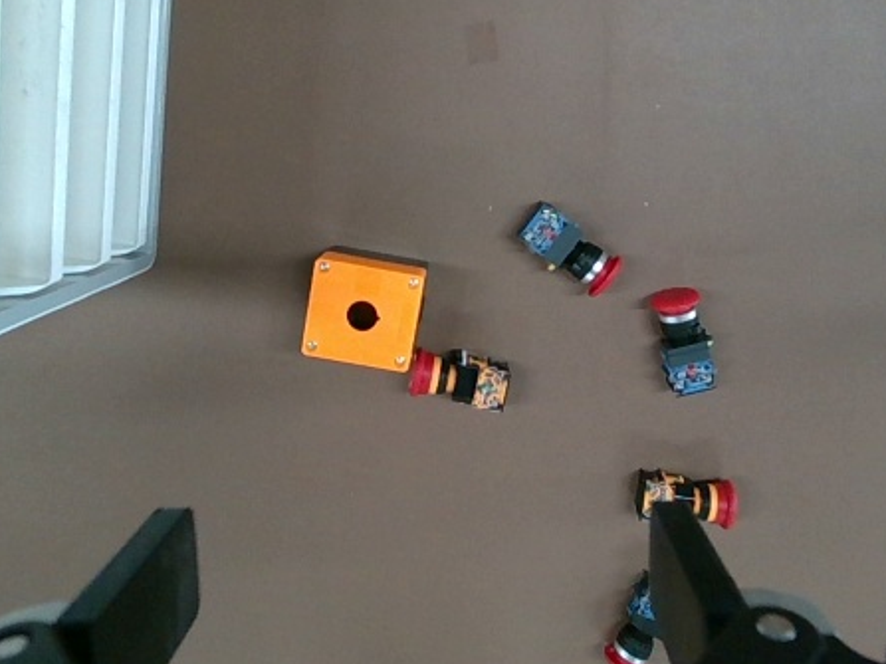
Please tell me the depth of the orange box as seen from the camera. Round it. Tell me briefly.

54 centimeters, roughly.

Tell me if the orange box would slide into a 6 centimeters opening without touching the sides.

No.

